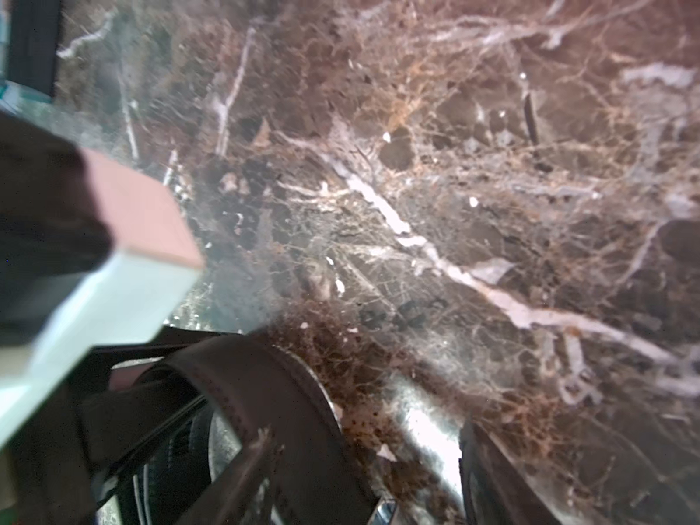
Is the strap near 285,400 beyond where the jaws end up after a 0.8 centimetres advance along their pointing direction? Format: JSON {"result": true}
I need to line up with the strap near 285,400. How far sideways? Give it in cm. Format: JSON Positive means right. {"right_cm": -3.2}
